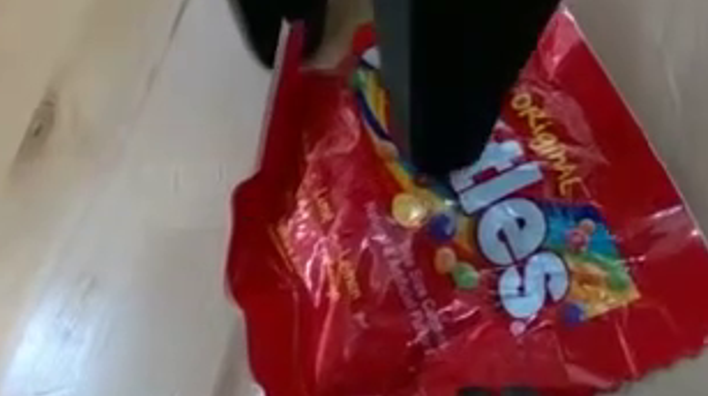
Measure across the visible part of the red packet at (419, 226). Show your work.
True size ≈ 6.3 cm
Edge pixels: (235, 301), (643, 136)
Size in the image = √((643 - 235)² + (301 - 136)²) = 440 px
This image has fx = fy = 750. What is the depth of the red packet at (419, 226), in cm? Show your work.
Distance = focal length · true size / size in the image = 750 · 6.3 / 440 = 10.7 cm
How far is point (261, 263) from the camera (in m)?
0.113
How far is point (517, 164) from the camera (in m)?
0.107
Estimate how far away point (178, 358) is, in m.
0.118
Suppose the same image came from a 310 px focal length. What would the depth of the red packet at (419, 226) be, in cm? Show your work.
Distance = focal length · true size / size in the image = 310 · 6.3 / 440 = 4.4 cm
